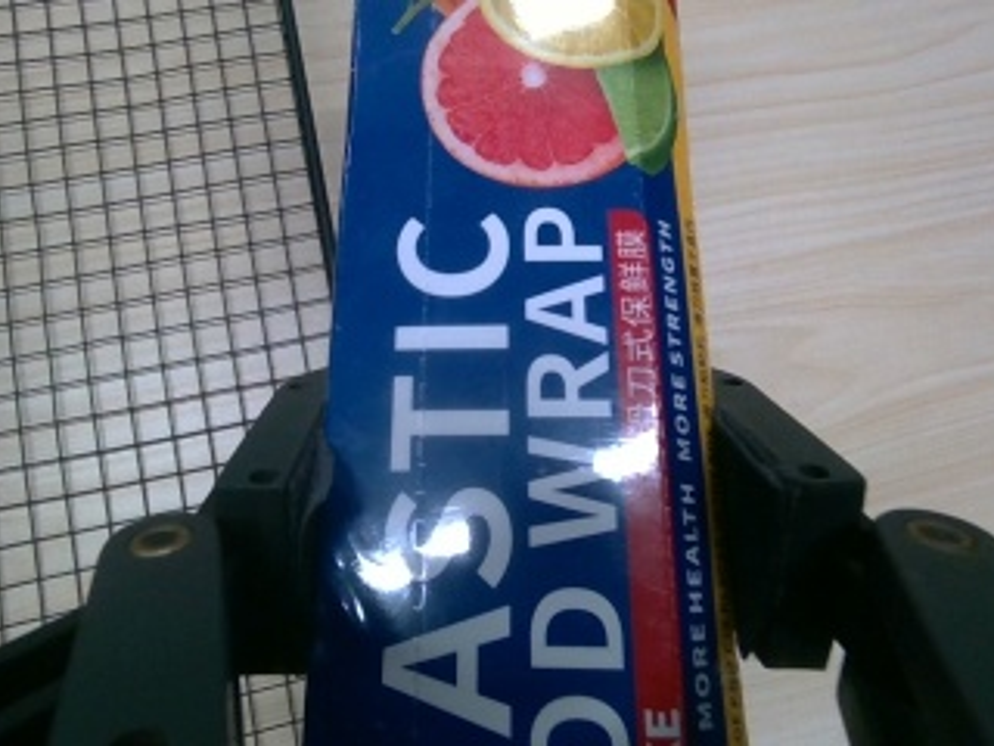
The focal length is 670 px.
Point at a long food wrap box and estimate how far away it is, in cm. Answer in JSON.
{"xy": [523, 629], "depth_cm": 7.5}
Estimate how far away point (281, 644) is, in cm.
7.4
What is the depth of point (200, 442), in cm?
23.8
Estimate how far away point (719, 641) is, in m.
0.074
